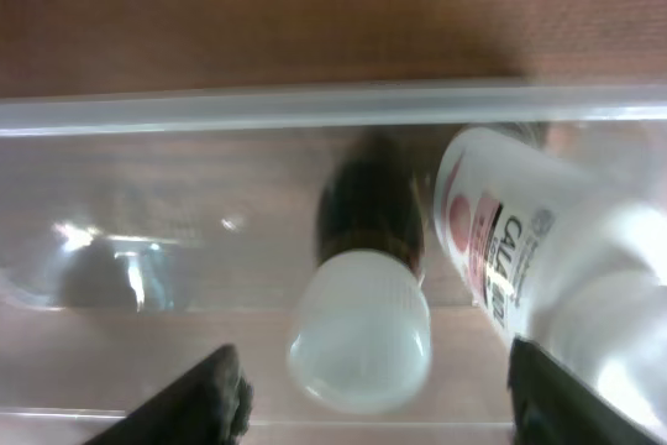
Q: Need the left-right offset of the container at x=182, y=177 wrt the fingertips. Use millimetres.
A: Left by 89 mm.
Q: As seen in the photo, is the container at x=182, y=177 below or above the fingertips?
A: Above.
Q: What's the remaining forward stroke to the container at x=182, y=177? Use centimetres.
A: Roughly 12.0 cm.
